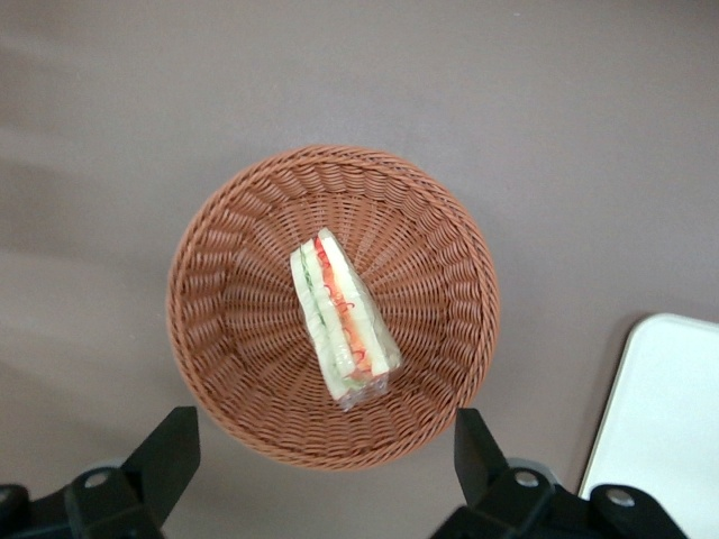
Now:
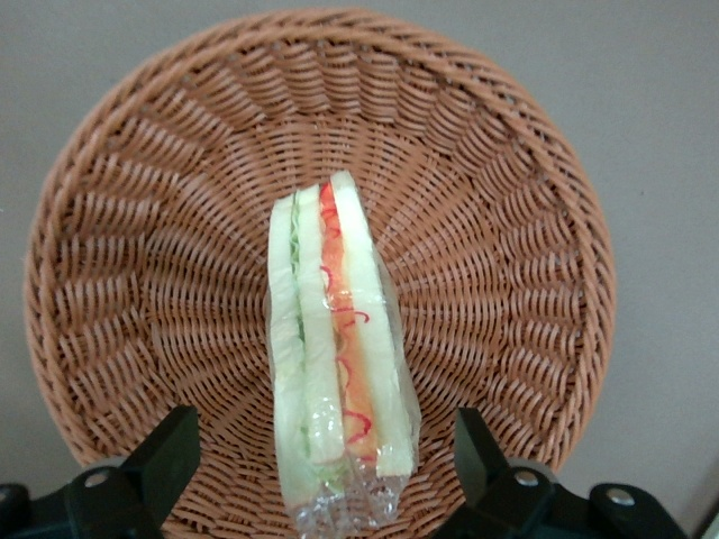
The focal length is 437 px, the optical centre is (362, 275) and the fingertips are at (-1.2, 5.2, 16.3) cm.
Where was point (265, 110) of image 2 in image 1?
[271, 204]
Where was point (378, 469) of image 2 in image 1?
[372, 372]
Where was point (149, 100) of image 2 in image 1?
[211, 220]
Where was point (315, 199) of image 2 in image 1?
[312, 248]
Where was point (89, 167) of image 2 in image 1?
[188, 264]
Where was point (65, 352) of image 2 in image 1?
[198, 367]
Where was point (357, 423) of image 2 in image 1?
[358, 354]
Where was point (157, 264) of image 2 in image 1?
[231, 307]
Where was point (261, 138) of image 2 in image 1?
[272, 220]
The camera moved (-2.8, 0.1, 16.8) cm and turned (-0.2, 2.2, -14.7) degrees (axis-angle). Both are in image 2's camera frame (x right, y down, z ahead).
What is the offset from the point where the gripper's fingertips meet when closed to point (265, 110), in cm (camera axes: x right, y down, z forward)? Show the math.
In image 1: (271, 204)
Lens distortion: small
With the camera's turn undone = (271, 204) rotated by (0.2, -2.2, 14.7) degrees = (275, 179)
Disparity in y = 179 - 110 = 69 px
Pixels from centre = 179 - 275 = -96 px
Depth = (focal length * move down - pixels from centre * move ahead) / disparity = (437 * 0.1 - (-96) * 16.8) / 69 = (43.7 - (-1612.8)) / 69 = 1656.5 / 69 = 24.0 cm
Right of the camera = (x - centre x) * depth / focal length = (265 - 362) * 24.0 / 437 = -5.3 cm
Down from the camera = (y - centre y) * depth / focal length = (110 - 275) * 24.0 / 437 = -9.1 cm
From the fingertips = (right, down, depth) - fingertips = (-5.3, -9.1, 24.0) - (-1.2, 5.2, 16.3) = (-4.1, -14.3, 7.7) cm
Would the fingertips close on that exact spot? no
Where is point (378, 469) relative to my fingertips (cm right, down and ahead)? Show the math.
In image 1: (372, 372)
Lens distortion: small
With the camera's turn undone = (372, 372) rotated by (0.2, -2.2, 14.7) degrees = (331, 368)
Disparity in y = 368 - 469 = -101 px
Pixels from centre = 368 - 275 = 93 px
Depth = (focal length * move down - pixels from centre * move ahead) / disparity = (437 * 0.1 - 93 * 16.8) / (-101) = (43.7 - 1562.4) / (-101) = -1518.7 / (-101) = 15.0 cm
Right of the camera = (x - centre x) * depth / focal length = (378 - 362) * 15.0 / 437 = 0.5 cm
Down from the camera = (y - centre y) * depth / focal length = (469 - 275) * 15.0 / 437 = 6.7 cm
From the fingertips = (right, down, depth) - fingertips = (0.5, 6.7, 15.0) - (-1.2, 5.2, 16.3) = (1.7, 1.5, -1.3) cm
Would the fingertips close on that exact spot? maybe
